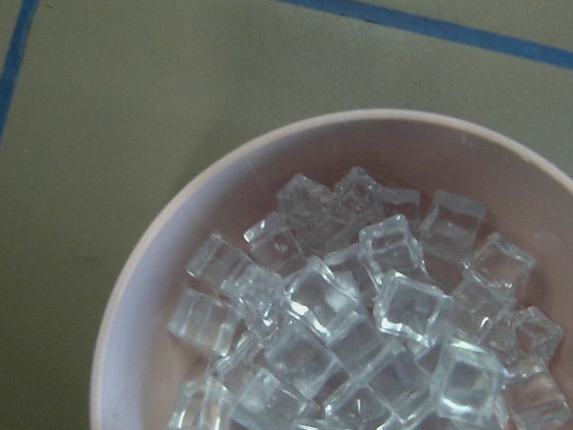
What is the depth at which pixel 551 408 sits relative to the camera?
20.3cm

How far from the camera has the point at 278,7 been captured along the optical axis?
10.60 inches

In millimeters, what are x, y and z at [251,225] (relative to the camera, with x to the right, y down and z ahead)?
(-16, 5, 218)

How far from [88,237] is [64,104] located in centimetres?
7.7

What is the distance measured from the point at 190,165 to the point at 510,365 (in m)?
0.188

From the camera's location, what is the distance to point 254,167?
17.9 cm

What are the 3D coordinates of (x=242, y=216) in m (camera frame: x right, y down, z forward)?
(-0.020, 0.000, 0.213)

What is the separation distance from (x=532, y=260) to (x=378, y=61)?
0.444 ft

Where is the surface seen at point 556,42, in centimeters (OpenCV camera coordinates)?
(15.3, -9.8, 27.0)

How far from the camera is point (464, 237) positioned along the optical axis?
0.209 m

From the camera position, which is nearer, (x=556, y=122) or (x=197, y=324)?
(x=197, y=324)

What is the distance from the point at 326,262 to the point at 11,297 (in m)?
0.179

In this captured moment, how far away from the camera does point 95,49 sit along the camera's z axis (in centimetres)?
26.7

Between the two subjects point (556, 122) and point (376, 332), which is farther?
point (556, 122)

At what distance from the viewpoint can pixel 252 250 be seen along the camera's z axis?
215 millimetres

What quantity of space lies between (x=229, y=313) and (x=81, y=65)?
0.167 meters

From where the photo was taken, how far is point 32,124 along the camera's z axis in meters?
0.265

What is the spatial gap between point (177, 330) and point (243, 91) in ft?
0.447

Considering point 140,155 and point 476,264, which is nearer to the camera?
point 476,264

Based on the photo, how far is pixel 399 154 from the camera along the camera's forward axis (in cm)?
19.5

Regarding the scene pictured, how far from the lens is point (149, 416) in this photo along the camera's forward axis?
0.645ft
